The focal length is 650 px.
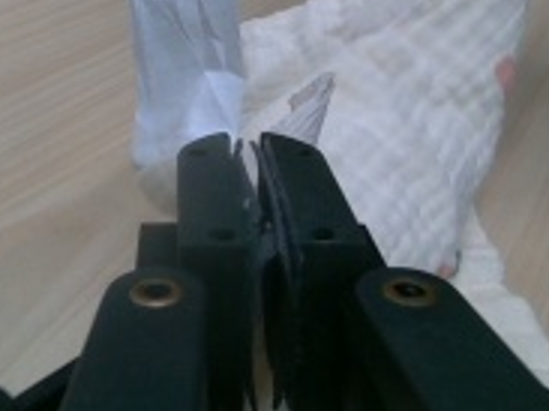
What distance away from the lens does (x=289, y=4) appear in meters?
0.409

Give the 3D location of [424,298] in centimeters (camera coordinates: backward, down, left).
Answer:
(-7.4, 1.0, -1.6)

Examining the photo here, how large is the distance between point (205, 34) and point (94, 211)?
13.9 centimetres

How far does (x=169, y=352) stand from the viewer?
0.203 feet

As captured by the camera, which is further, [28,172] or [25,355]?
[28,172]

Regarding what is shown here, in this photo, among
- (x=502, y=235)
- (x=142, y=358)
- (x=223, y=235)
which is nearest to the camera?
(x=142, y=358)

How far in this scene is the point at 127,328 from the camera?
0.065 m

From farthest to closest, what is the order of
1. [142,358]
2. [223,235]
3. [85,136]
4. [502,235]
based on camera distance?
[502,235] > [85,136] > [223,235] > [142,358]

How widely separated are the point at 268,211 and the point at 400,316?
3.1 cm

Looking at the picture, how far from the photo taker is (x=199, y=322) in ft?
0.218

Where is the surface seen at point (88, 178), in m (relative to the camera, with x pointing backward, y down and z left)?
(-0.258, -0.011, 0.076)

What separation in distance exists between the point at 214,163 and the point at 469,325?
0.146 feet

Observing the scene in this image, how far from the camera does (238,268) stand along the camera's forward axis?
0.078 meters

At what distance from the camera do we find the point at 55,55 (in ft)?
1.000

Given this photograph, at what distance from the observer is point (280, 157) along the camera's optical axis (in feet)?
0.336

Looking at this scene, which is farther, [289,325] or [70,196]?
[70,196]

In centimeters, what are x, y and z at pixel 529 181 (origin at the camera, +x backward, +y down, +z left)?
(-35.0, -1.3, -12.7)

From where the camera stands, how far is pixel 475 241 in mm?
292

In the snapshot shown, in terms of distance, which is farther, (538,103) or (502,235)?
(538,103)

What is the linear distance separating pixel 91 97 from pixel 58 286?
10.6cm

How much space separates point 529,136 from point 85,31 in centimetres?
24.9

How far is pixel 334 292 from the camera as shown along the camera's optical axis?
0.080m

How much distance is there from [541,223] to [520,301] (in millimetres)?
61
